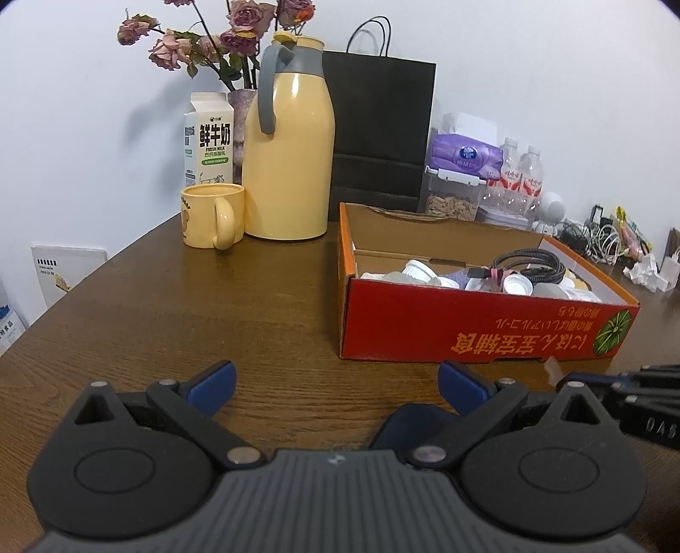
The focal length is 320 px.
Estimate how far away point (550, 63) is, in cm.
50.0
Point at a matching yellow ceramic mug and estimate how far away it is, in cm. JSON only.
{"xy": [211, 208], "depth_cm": 38.8}
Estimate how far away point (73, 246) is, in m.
0.74
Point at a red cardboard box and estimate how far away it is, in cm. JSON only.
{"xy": [388, 321], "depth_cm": 22.3}
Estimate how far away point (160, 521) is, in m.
0.04
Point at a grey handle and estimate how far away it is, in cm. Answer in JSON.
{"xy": [275, 52], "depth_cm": 31.5}
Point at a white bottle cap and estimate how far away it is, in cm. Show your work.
Position in the image: (416, 269)
Edges: (406, 265), (435, 277)
Span in pixels = sqrt((435 - 406)^2 + (277 - 265)^2) = 31 px
True span: about 3.0 cm
Distance = focal length * true span / span in pixels = 320 * 3.0 / 31 = 31.0 cm
